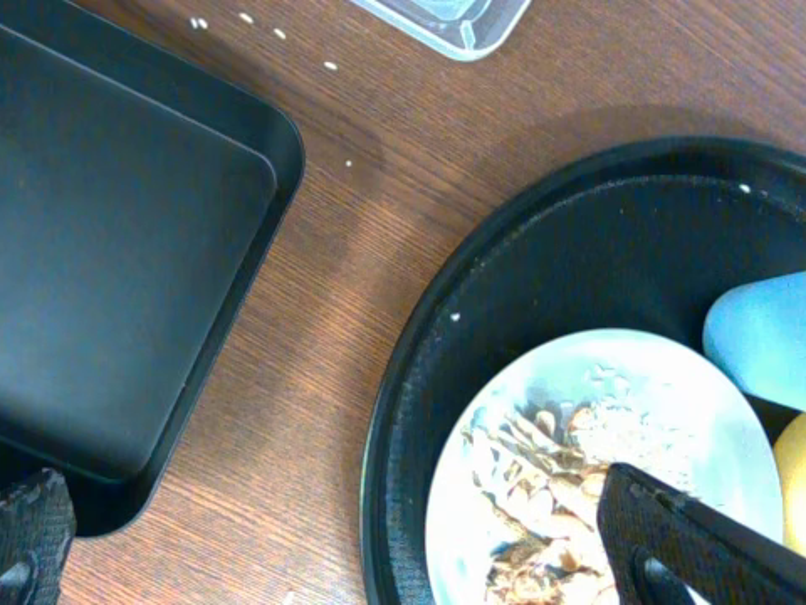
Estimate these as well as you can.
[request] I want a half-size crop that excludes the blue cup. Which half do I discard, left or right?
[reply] right
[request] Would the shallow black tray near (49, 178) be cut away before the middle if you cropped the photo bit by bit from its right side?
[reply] no
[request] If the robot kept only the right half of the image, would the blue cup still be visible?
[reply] yes
